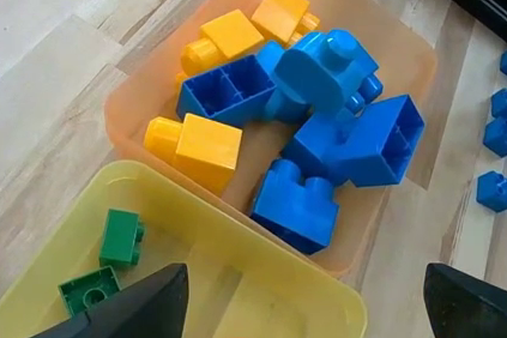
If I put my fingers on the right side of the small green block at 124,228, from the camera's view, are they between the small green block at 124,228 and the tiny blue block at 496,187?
yes

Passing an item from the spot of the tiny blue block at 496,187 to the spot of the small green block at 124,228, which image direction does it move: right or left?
left

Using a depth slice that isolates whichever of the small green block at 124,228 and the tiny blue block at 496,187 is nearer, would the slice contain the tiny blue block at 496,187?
no

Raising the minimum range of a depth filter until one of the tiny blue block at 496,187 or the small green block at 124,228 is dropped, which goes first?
the small green block

